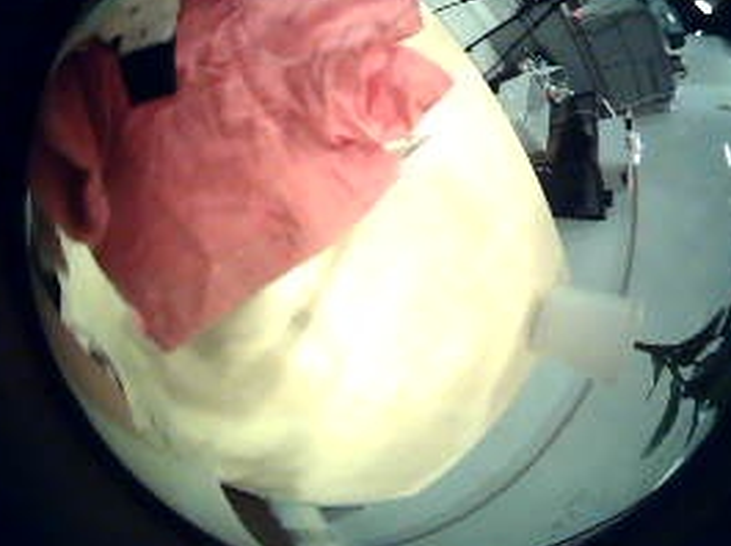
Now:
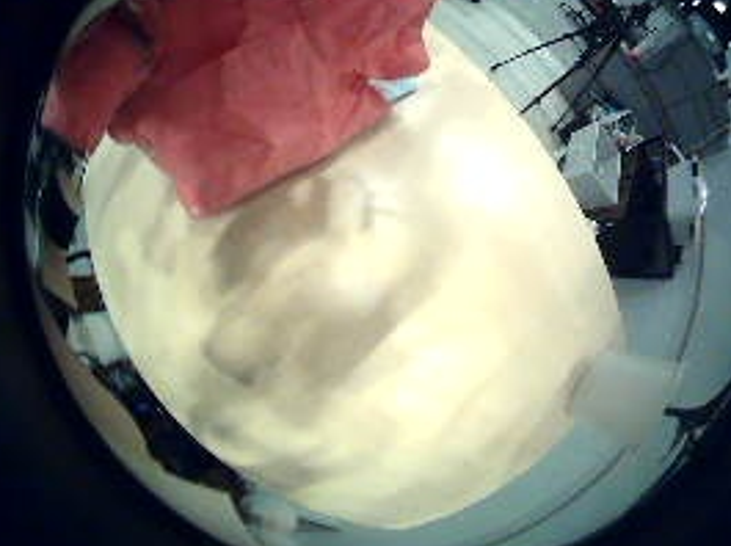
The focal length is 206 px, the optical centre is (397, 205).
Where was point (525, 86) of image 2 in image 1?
[456, 35]
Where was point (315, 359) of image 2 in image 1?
[260, 364]
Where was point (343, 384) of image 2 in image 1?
[302, 382]
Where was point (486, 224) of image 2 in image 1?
[434, 165]
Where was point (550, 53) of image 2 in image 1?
[483, 5]
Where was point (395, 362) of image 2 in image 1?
[354, 343]
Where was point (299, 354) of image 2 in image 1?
[240, 362]
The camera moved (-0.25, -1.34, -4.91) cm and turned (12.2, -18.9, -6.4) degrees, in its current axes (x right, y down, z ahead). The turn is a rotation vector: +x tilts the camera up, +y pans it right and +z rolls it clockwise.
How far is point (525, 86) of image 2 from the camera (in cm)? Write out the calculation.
In image 1: (456, 35)
Lens distortion: too large to triangulate
Depth by eye ~ 127.7 cm
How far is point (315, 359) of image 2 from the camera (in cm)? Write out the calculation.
In image 1: (260, 364)
Lens distortion: too large to triangulate
Depth by eye ~ 17.8 cm
